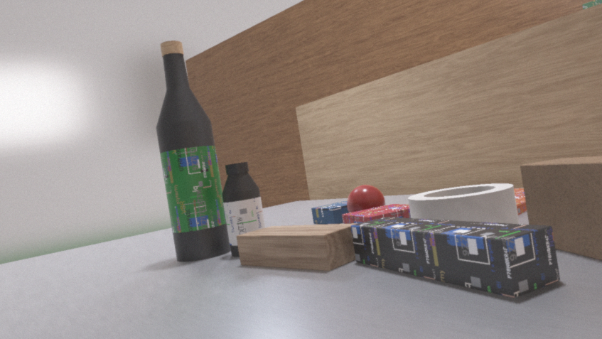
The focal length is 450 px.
How much distance separates the camera from the bottle at (190, 166)?
(A) 0.594m (B) 0.944m (C) 0.374m
(A)
what depth is the surface at (502, 282) at
(A) 0.575m (B) 0.284m
(B)
What's the distance to the ball at (364, 198) from the camera position?
(A) 0.386m (B) 1.968m (C) 0.664m (D) 1.144m
(C)
Need to know if the box at (462, 252) is further from the camera than the surface at (547, 119).
(A) No (B) Yes
(A)
How far back from the lens is the surface at (567, 197)?
(A) 0.933m (B) 1.521m (C) 0.351m (D) 0.572m
(C)
